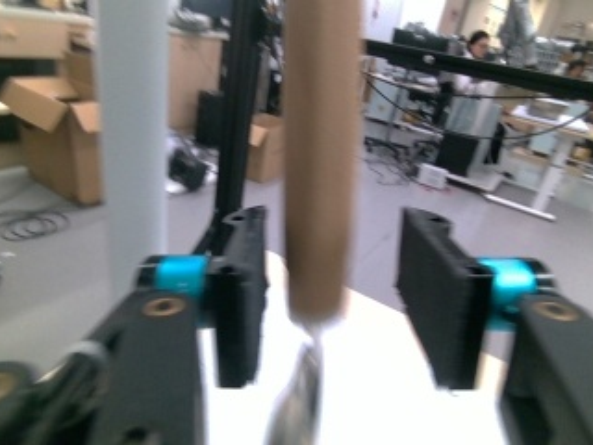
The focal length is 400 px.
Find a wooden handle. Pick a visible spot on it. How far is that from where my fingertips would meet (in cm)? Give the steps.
Where the fingertips would meet: at (331, 244), depth: about 11.2 cm
Wooden handle: at (323, 23), depth: about 8.0 cm
Ahead = object depth - fingertip depth = 8.0 - 11.2 = -3.2 cm
Right of the fingertips: about -0.5 cm
Down from the fingertips: about -4.6 cm
Straight-line distance = sqrt(ahead^2 + right^2 + down^2) = sqrt((-3.2)^2 + (-0.5)^2 + (-4.6)^2) = 5.6 cm
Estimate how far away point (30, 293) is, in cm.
138.9
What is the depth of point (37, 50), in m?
2.098
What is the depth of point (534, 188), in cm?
357.8
